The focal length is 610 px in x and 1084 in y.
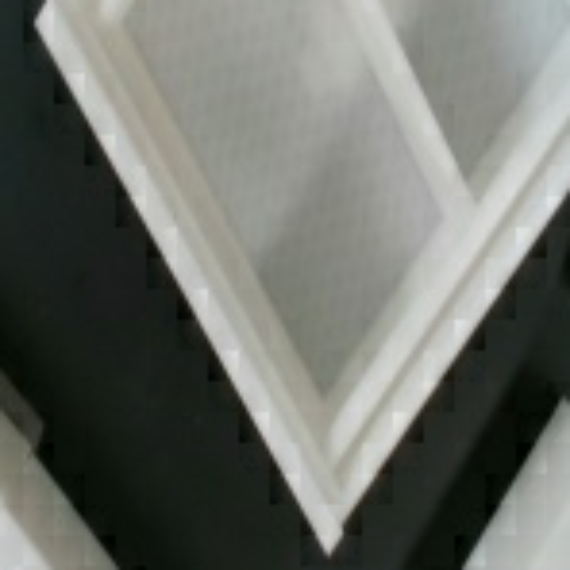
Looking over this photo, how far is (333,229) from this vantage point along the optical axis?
0.233 m

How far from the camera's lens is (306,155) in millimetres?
229

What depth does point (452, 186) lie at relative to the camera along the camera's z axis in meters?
0.193

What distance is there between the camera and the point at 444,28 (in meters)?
0.226

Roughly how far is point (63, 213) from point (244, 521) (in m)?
0.098

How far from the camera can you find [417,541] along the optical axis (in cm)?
25.3

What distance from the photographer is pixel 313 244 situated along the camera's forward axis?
233 mm

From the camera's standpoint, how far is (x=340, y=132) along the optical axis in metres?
0.229

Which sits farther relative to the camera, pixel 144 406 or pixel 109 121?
pixel 144 406

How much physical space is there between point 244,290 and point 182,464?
0.224 ft

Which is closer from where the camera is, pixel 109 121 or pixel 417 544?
pixel 109 121

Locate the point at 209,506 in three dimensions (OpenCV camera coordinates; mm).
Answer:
(-31, 51, 246)

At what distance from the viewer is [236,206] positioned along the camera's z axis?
0.755 ft

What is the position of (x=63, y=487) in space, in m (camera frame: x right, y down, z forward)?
(-0.088, 0.045, 0.241)

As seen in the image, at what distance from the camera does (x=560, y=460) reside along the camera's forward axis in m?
0.234

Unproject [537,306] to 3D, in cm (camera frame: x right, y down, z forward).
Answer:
(10.0, 0.5, 24.4)

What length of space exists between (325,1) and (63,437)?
0.138 metres

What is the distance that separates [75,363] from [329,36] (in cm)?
12.0

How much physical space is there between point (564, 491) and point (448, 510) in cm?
4.5

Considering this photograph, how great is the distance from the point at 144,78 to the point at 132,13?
20mm

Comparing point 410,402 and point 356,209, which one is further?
point 356,209
